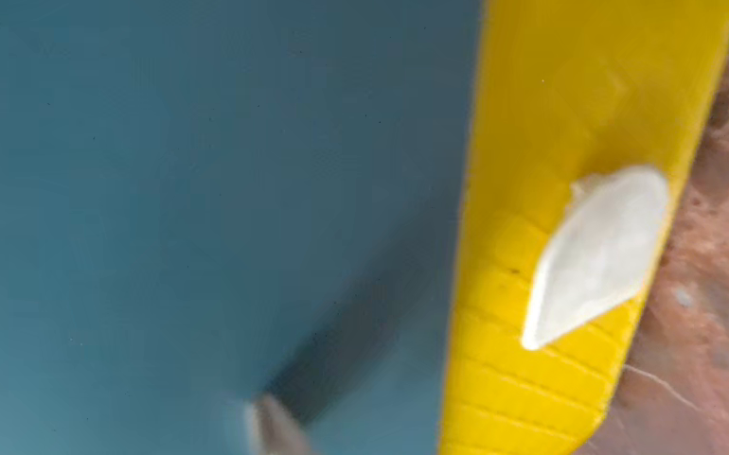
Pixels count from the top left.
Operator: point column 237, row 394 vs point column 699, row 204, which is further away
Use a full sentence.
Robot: Of the two, point column 237, row 394 and point column 699, row 204, the farther is point column 699, row 204.
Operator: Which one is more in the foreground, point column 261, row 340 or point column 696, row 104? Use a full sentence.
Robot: Comparing point column 261, row 340 and point column 696, row 104, the smaller distance from the camera belongs to point column 261, row 340.
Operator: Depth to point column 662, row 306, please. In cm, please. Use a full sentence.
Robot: Point column 662, row 306 has a depth from the camera of 17.3 centimetres.
